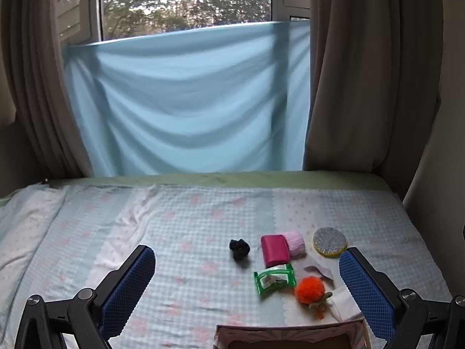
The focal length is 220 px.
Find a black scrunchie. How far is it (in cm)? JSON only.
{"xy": [239, 249], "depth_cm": 59.5}
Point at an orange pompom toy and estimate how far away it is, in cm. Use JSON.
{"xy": [309, 291], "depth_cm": 47.1}
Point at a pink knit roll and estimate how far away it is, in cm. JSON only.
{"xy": [294, 244], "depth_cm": 60.7}
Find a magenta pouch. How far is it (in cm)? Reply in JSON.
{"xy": [275, 254], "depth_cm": 57.9}
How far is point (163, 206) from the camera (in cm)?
78.3
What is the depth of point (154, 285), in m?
0.535
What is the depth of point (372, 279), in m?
0.079
